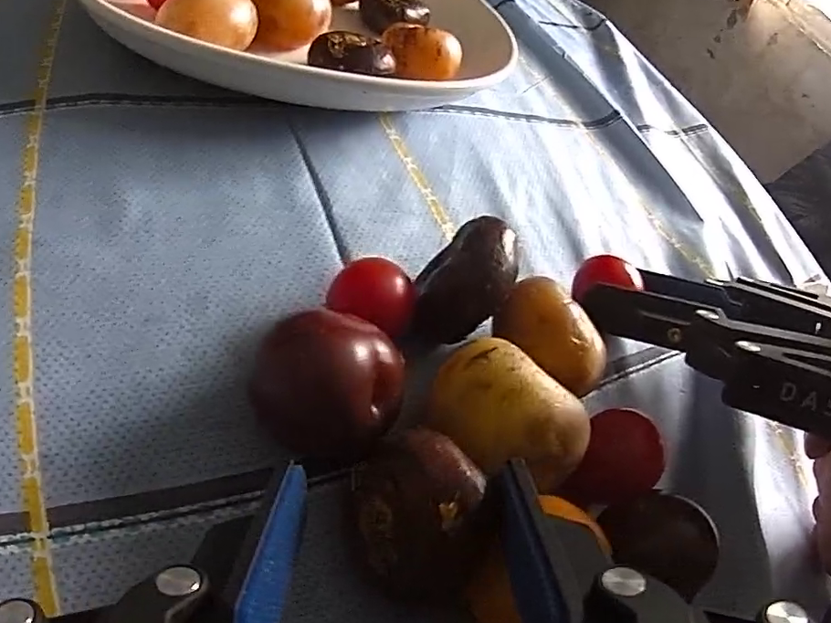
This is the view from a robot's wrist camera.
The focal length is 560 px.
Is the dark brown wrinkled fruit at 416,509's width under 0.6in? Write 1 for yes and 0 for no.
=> 0
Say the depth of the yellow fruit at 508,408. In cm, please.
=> 13.6cm
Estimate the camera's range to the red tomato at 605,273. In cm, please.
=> 20.9cm
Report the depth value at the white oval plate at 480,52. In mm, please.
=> 297mm
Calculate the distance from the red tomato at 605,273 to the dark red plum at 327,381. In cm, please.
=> 13.2cm
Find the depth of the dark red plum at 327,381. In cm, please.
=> 12.7cm
